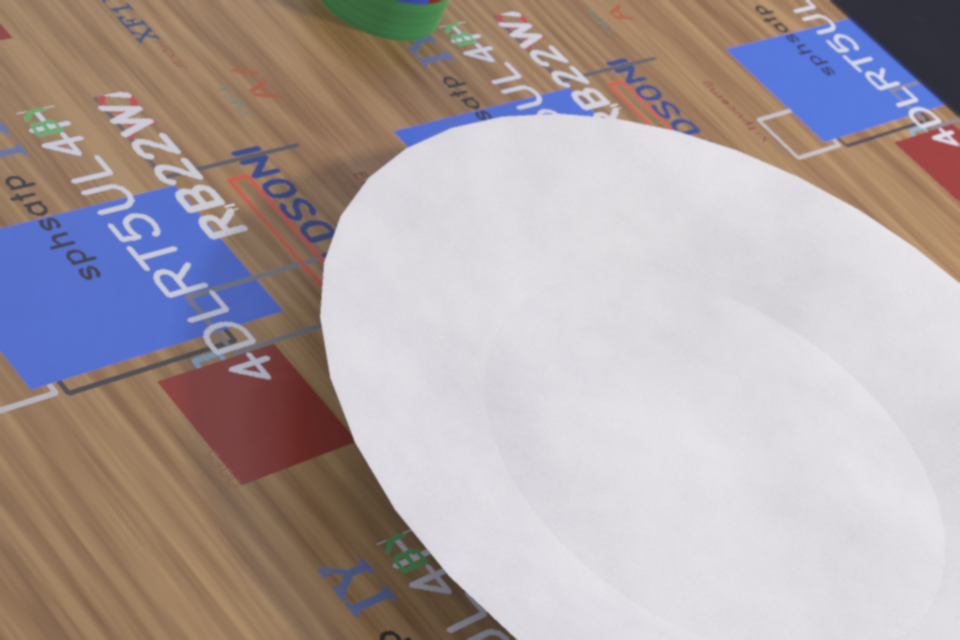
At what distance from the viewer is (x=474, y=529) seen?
1.680 feet

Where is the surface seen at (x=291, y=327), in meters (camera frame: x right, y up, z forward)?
(-0.050, -0.002, 0.561)

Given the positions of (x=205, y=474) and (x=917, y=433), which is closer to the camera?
(x=205, y=474)

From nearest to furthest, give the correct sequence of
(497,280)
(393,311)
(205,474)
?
1. (205,474)
2. (393,311)
3. (497,280)

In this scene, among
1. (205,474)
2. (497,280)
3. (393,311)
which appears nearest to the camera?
(205,474)

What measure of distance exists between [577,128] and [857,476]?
135 millimetres

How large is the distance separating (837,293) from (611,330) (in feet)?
0.28

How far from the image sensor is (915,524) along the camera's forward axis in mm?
595

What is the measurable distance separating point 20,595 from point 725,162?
287mm

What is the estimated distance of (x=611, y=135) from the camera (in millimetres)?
648

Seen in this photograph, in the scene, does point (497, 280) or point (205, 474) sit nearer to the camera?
point (205, 474)

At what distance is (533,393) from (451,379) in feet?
0.09

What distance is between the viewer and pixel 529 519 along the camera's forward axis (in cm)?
53.5

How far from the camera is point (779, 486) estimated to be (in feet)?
1.92

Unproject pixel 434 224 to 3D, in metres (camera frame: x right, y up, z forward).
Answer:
(-0.013, 0.027, 0.592)

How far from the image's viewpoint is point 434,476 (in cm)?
51.9

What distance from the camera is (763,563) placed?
55.9cm

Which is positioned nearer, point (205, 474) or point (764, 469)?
point (205, 474)

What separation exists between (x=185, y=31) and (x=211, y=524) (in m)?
0.19

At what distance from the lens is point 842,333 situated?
2.107 ft

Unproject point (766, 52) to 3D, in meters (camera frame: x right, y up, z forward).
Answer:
(0.103, 0.096, 0.763)

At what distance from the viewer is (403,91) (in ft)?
2.16

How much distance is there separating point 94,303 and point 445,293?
98mm
